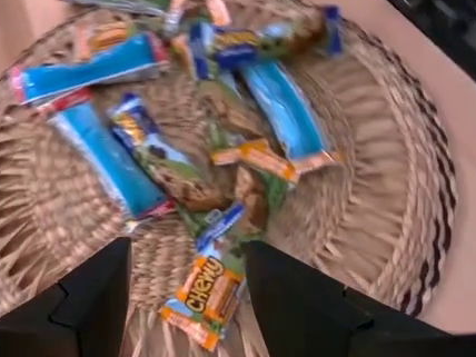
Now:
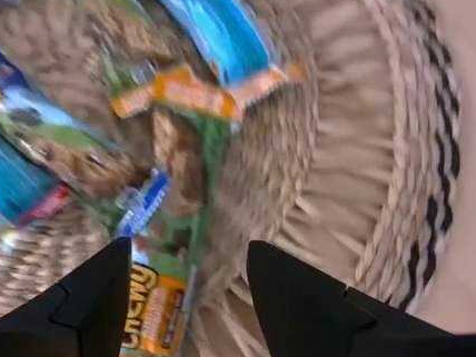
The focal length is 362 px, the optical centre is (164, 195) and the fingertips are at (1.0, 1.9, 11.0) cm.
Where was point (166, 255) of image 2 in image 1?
[232, 256]
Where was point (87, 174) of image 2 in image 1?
[191, 195]
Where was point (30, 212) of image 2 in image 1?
[147, 212]
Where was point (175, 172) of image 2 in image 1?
[247, 206]
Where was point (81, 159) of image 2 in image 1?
[189, 185]
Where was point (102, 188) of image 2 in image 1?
[198, 206]
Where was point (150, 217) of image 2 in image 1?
[226, 230]
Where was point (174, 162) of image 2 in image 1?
[247, 200]
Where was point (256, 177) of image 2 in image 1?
[300, 223]
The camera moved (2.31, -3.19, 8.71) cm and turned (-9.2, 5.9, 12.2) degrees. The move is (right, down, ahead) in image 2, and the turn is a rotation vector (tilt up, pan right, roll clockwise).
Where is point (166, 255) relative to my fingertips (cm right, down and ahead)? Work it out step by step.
In image 1: (232, 256)
Lens distortion: small
Corrected for the turn = (232, 256) rotated by (9.2, -5.9, -12.2) degrees = (199, 186)
Disparity in y = 186 - 255 = -69 px
Pixels from centre = 186 - 195 = -9 px
Depth = (focal length × move down - pixels from centre × move ahead) / disparity = (362 × (-3.19) - (-9) × 8.71) / (-69) = (-1154.78 - (-78.39)) / (-69) = -1076.39 / (-69) = 15.6 cm
Right of the camera = (x - centre x) × depth / focal length = (166 - 164) × 15.6 / 362 = 0.1 cm
Down from the camera = (y - centre y) × depth / focal length = (255 - 195) × 15.6 / 362 = 2.6 cm
Offset = (right, down, depth) - fingertips = (0.1, 2.6, 15.6) - (1.0, 1.9, 11.0) = (-0.9, 0.7, 4.6) cm
Between the fingers? no
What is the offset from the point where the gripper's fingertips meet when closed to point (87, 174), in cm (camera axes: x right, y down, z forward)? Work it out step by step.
In image 1: (191, 195)
Lens distortion: small
Corrected for the turn = (191, 195) rotated by (9.2, -5.9, -12.2) degrees = (147, 135)
Disparity in x = 147 - 87 = 60 px
Pixels from centre = 147 - 164 = -17 px
Depth = (focal length × move right - pixels from centre × move ahead) / disparity = (362 × 2.31 - (-17) × 8.71) / 60 = (836.22 - (-148.07)) / 60 = 984.29 / 60 = 16.4 cm
Right of the camera = (x - centre x) × depth / focal length = (87 - 164) × 16.4 / 362 = -3.5 cm
Down from the camera = (y - centre y) × depth / focal length = (174 - 195) × 16.4 / 362 = -1.0 cm
Offset = (right, down, depth) - fingertips = (-3.5, -1.0, 16.4) - (1.0, 1.9, 11.0) = (-4.5, -2.9, 5.4) cm
Between the fingers? no
